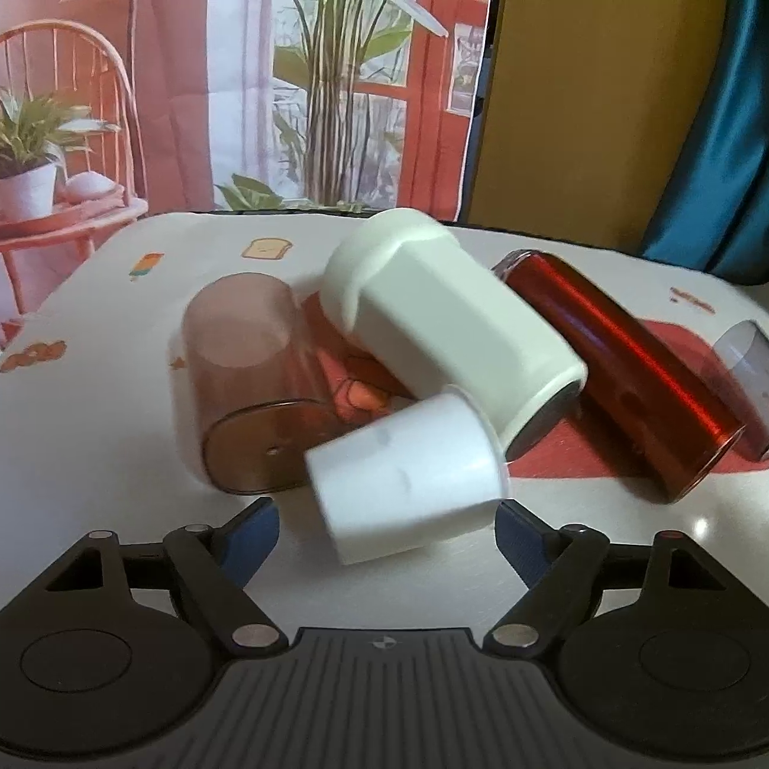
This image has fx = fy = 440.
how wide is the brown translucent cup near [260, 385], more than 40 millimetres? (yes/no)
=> yes
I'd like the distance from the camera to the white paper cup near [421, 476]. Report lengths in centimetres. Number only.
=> 14.9
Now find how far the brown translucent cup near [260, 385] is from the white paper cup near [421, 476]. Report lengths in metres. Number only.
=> 0.073
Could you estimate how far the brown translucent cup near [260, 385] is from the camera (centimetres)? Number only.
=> 17.1
